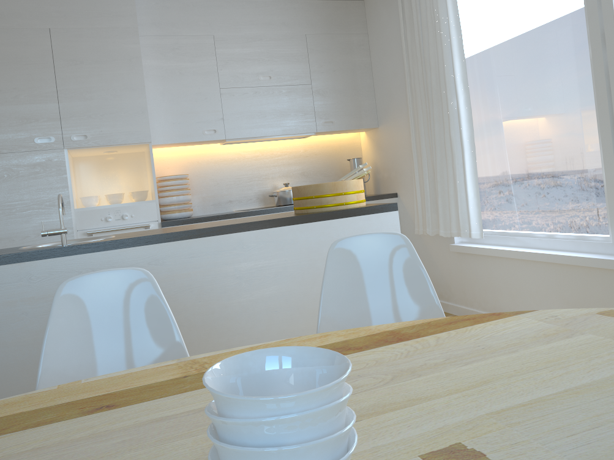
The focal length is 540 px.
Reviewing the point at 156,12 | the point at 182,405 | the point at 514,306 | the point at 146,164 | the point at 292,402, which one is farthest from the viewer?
the point at 146,164

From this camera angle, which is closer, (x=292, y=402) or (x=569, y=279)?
(x=292, y=402)

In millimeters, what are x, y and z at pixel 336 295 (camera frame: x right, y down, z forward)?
(92, 206, 1721)

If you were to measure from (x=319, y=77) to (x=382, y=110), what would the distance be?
0.63m

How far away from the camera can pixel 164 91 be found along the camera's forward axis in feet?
13.8

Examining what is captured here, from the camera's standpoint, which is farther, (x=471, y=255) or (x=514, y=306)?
(x=471, y=255)

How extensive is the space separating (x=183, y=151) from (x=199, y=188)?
0.34 meters

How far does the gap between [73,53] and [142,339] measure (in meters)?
2.96

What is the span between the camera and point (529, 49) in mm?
3175

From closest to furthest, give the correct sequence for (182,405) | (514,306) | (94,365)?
1. (182,405)
2. (94,365)
3. (514,306)

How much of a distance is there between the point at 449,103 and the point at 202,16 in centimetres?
210

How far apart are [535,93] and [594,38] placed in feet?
1.66

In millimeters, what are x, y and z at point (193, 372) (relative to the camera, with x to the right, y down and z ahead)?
(-225, 283, 1095)

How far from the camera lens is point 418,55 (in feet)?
13.0

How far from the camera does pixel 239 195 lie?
4820 mm

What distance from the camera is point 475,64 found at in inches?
143

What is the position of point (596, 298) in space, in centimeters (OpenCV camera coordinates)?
(153, 36, 290)

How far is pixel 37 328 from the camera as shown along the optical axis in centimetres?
213

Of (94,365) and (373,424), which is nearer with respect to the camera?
(373,424)

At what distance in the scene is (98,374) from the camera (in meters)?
1.51

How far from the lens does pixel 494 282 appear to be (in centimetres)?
366

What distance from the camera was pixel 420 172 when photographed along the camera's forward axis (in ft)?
13.7

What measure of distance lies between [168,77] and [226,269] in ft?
7.85
